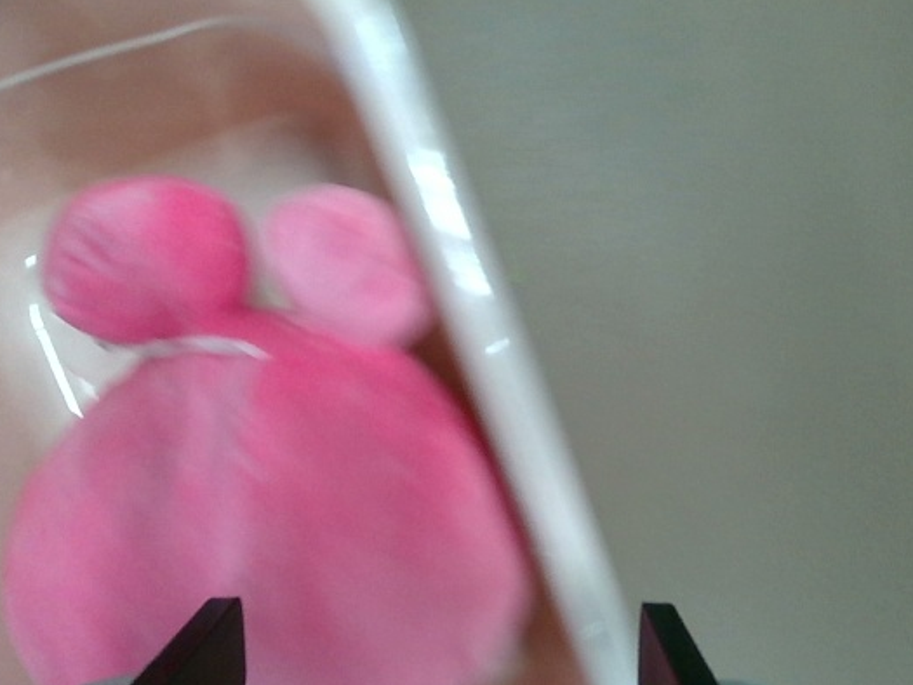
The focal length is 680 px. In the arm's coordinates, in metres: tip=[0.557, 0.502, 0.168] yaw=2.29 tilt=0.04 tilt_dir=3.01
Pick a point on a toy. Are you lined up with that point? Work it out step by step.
Toy: at (263, 529)
Spot straight below the gripper: (452, 542)
Gap right in the picture ≈ -0.057 m
Gap up in the picture ≈ 0.010 m
Picture right, in the arm's axes = (cos(yaw), sin(yaw)) = (cos(2.29), sin(2.29)) = (-0.659, 0.752)
Picture up, in the arm's axes = (-sin(yaw), cos(yaw)) = (-0.752, -0.659)
Move = gap right · picture right + gap up · picture up = -0.057 · (-0.659, 0.752) + 0.010 · (-0.752, -0.659) = (0.030, -0.049) m
Goal = tip + move = (0.557, 0.502) + (0.030, -0.049) = (0.587, 0.453) m
Length of the move = √(0.030² + (-0.049)²) = 0.057 m
Lined up (within 0.02 m)? 0.057 ≥ 0.02, so no
